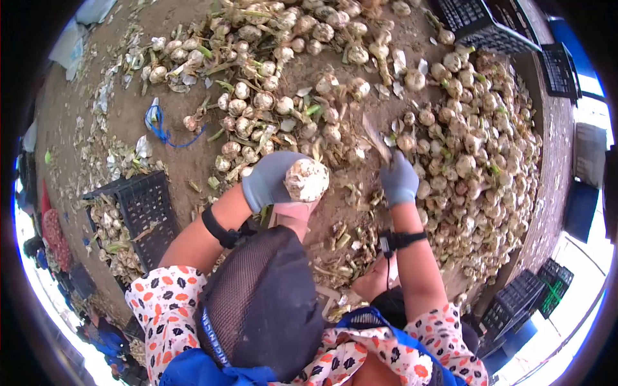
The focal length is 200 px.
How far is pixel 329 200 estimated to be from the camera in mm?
561

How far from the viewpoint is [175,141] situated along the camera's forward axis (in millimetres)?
484

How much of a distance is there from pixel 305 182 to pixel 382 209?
0.378m

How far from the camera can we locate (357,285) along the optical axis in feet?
2.060

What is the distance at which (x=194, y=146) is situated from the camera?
0.498 m

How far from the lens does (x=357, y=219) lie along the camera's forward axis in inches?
23.09

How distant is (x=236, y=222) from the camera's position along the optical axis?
0.986ft

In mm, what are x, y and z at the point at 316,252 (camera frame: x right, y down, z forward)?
(-3, 184, 614)

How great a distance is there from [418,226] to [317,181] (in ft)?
0.846

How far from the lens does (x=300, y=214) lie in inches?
19.69

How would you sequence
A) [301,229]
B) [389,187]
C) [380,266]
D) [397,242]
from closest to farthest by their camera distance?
[397,242] → [389,187] → [301,229] → [380,266]

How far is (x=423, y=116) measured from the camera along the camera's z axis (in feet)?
1.508

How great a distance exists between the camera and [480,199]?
461 mm

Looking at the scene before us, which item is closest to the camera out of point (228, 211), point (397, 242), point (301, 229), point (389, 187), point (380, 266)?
point (228, 211)

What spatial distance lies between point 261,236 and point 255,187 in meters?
0.075

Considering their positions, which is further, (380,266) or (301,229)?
(380,266)

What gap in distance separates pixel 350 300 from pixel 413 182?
0.550 meters

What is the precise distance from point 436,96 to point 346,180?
0.397m

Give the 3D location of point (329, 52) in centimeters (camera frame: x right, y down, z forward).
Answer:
(3.1, -37.5, 42.4)

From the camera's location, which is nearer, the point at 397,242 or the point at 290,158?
the point at 290,158

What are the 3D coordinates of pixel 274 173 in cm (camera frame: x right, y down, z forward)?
(-6.8, -3.3, 30.0)

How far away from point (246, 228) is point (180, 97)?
0.484m

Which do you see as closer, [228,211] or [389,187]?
[228,211]
